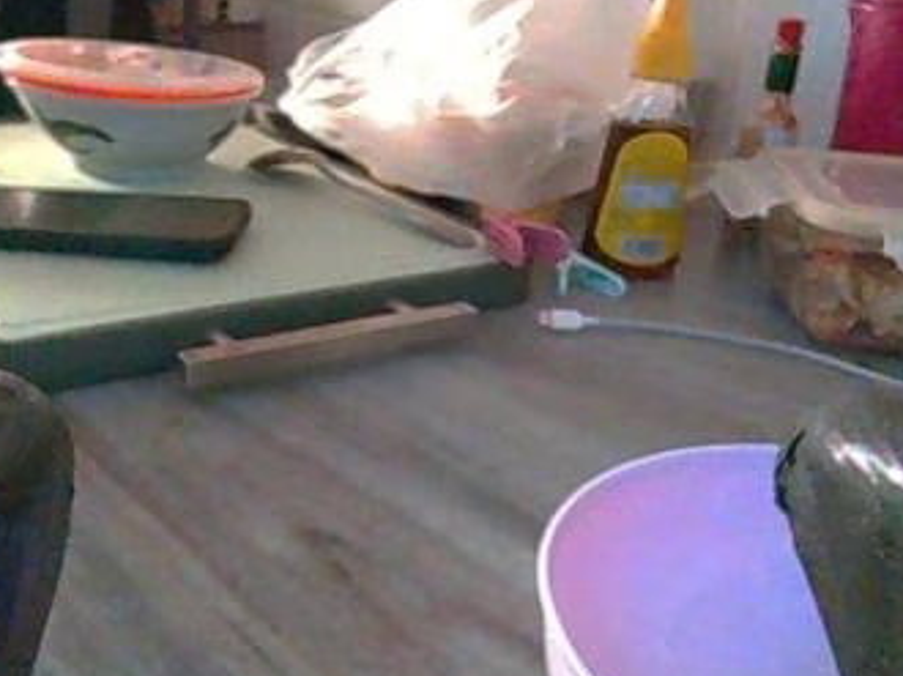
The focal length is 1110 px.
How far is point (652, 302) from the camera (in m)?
0.549
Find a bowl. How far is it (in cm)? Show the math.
Position in the image: (129, 108)
Endpoints: (19, 100), (240, 120)
Size in the image = √((240 - 19)² + (120 - 100)²) = 222 px
True size ≈ 12.4 cm
Distance from the camera = focal length × true size / size in the image = 1110 × 12.4 / 222 = 62.0 cm
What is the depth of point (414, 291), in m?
0.509
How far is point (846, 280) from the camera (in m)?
0.491
